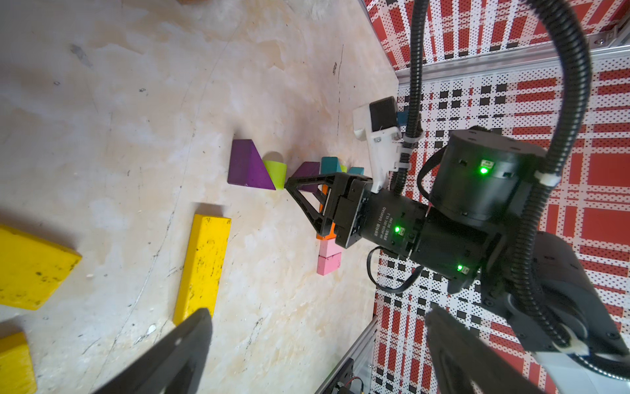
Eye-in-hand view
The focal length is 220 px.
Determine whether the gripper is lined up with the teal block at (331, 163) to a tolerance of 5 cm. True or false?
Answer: True.
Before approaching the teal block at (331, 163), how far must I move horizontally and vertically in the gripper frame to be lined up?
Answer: Right by 2.1 cm; down by 2.8 cm.
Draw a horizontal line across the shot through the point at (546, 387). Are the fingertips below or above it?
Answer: Above.
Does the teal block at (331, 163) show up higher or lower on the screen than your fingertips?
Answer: Higher.
